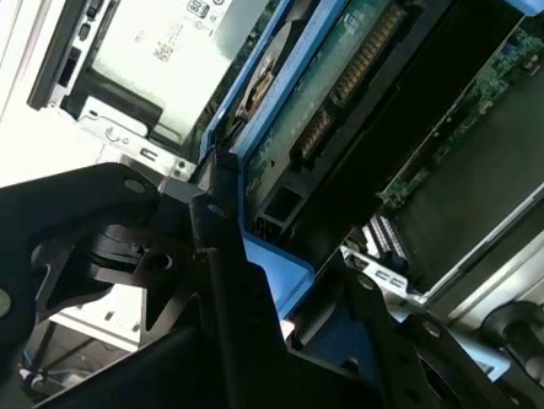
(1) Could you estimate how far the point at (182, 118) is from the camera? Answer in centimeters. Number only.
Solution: 32.9
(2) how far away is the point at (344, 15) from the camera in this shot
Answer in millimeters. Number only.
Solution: 138
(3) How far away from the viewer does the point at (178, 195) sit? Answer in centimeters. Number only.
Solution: 12.5
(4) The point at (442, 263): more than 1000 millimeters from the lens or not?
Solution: No.
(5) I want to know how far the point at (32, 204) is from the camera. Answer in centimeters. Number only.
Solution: 8.6
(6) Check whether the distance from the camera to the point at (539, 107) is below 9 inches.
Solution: No.
